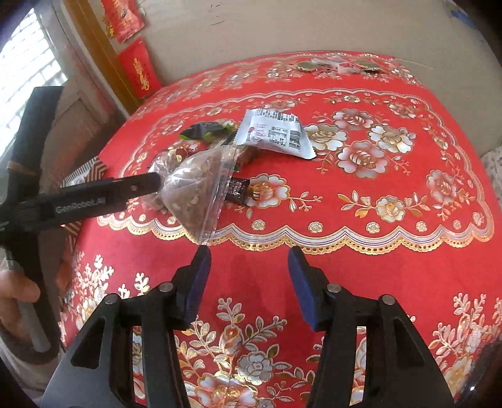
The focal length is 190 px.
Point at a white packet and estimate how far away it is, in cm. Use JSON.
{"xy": [274, 131], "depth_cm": 19.0}
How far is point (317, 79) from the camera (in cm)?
29.5
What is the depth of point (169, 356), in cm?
4.1
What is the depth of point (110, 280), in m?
0.18
